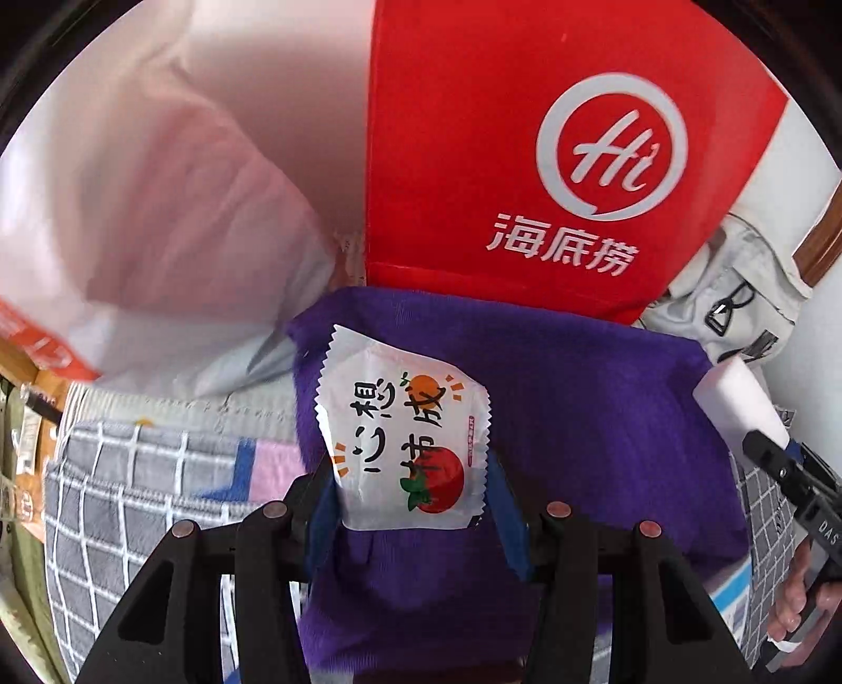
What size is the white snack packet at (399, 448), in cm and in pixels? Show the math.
Real span ≈ 5.9 cm
Opposite edges: (394, 530), (407, 351)
Span in the image = sqrt((407 - 394)^2 + (530 - 351)^2) = 179 px
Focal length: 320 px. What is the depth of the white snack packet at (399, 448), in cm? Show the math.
Distance from the camera = focal length * real span / span in the image = 320 * 5.9 / 179 = 10.5 cm
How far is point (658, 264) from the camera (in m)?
0.165
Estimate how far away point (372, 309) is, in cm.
19.1
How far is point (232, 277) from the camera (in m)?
0.118
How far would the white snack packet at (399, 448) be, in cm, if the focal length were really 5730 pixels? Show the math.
Distance from the camera = focal length * real span / span in the image = 5730 * 5.9 / 179 = 188.9 cm
